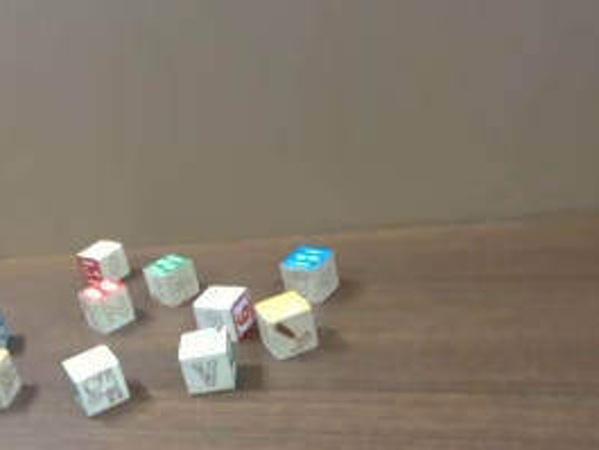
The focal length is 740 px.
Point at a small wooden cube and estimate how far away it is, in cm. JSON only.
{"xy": [285, 310], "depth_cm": 47.1}
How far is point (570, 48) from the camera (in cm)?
51.9
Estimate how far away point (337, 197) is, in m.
0.627
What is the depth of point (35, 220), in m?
0.734
